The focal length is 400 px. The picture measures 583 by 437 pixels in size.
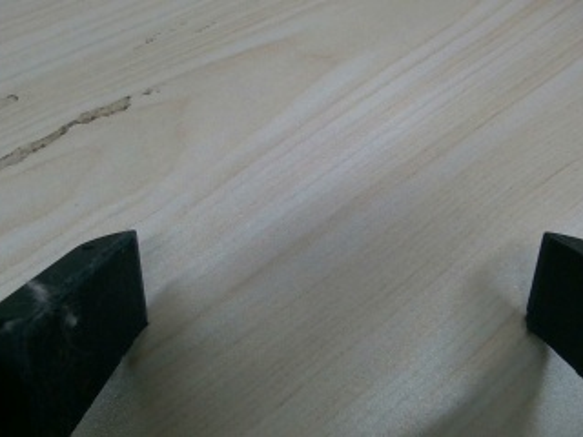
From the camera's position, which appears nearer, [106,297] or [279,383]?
[106,297]

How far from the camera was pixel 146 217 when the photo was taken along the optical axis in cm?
11.3

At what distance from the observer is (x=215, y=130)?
0.412ft

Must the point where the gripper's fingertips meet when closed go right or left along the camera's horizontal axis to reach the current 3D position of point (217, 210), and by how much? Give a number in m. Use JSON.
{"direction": "left", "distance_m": 0.033}

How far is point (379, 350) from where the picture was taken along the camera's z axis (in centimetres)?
9.6

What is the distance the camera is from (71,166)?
0.396 feet

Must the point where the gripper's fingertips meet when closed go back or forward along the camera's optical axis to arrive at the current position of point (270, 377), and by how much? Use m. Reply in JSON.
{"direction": "back", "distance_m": 0.019}

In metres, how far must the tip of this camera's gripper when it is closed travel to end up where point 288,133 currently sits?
0.038

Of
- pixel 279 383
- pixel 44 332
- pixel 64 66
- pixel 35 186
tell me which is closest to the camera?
pixel 44 332

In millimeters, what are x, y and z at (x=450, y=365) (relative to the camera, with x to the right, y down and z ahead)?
(38, 35, 94)

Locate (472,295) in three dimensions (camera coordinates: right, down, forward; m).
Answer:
(0.047, 0.020, 0.101)

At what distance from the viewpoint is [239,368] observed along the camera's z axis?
0.095 meters

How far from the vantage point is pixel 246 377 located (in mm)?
94

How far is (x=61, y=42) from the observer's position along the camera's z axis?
0.145 meters

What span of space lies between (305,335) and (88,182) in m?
0.078

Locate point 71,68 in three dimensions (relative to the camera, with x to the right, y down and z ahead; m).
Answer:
(-0.076, -0.052, 0.139)

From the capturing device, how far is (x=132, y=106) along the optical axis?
0.429 ft

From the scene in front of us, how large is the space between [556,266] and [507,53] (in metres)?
0.093

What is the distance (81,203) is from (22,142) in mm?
32

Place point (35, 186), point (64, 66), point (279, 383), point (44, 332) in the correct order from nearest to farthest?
point (44, 332) → point (279, 383) → point (35, 186) → point (64, 66)

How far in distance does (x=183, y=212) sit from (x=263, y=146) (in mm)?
31

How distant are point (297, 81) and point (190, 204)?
0.056 metres

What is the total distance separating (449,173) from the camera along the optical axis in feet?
0.382

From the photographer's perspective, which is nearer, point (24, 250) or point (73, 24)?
point (24, 250)

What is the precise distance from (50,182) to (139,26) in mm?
69

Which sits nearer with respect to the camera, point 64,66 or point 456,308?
point 456,308

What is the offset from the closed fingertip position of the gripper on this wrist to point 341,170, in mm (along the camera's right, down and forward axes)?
(3, -22, 5)
